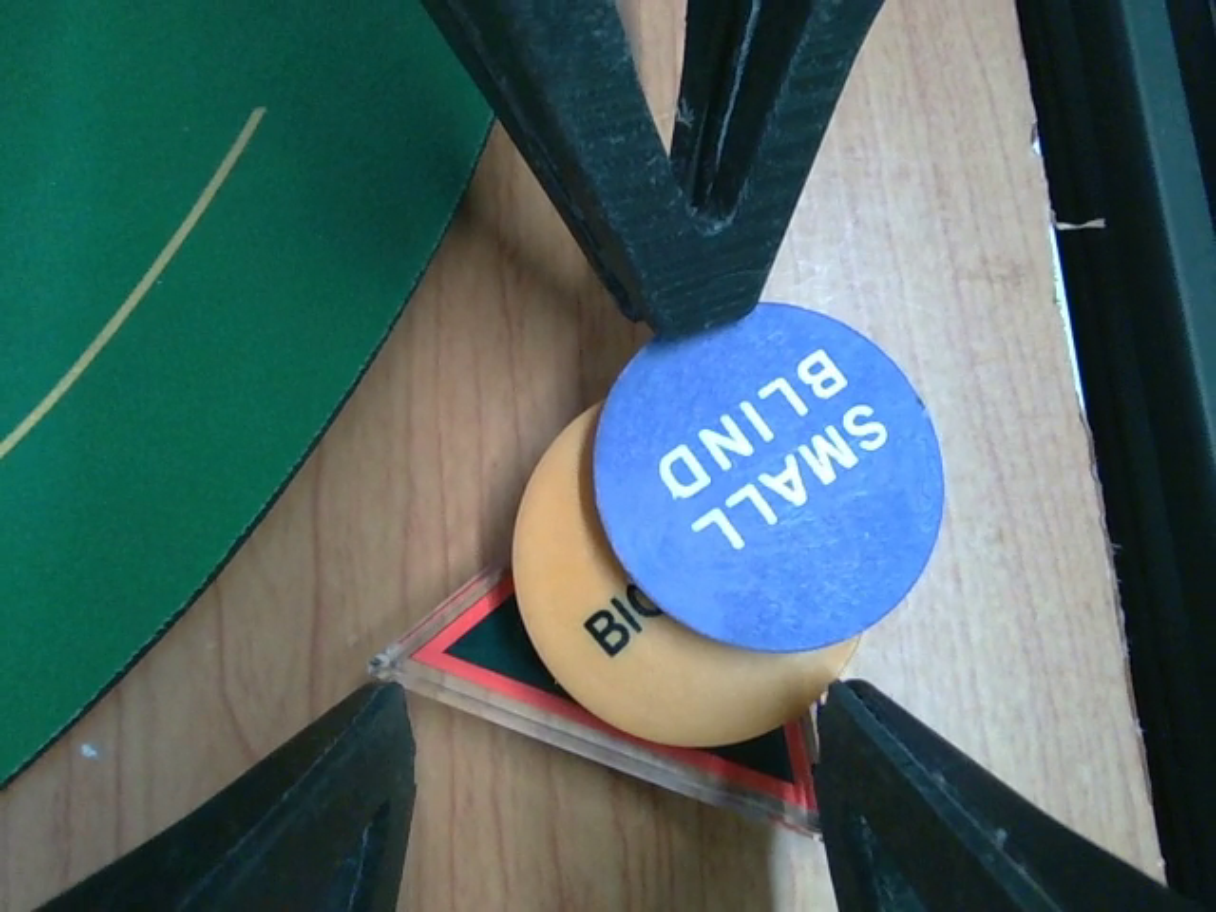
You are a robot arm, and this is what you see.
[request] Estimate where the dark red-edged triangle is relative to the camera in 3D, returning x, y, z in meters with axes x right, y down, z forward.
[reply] (-0.017, 0.027, 0.104)
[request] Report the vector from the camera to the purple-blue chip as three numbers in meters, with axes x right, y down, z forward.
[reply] (0.022, 0.004, 0.097)
